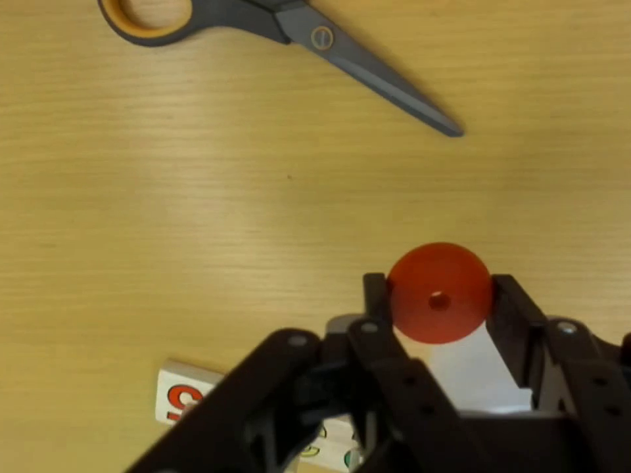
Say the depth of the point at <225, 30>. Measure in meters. 0.238
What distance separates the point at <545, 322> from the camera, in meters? 0.125
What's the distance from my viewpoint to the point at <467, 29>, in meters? 0.216
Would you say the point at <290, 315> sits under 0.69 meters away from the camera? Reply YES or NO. YES
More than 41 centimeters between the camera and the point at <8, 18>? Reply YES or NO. NO
